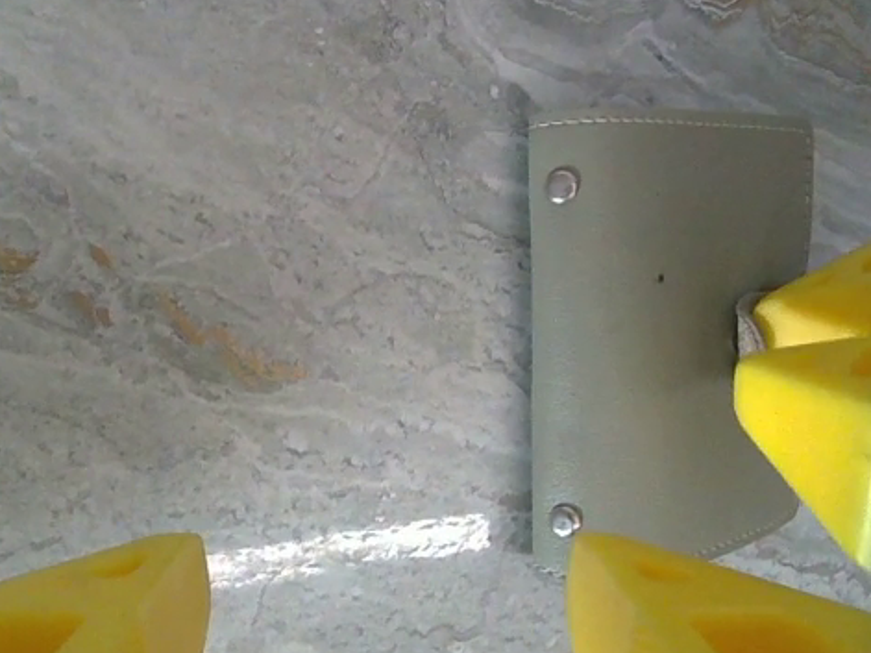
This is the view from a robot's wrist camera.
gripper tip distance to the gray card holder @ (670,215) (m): 0.104
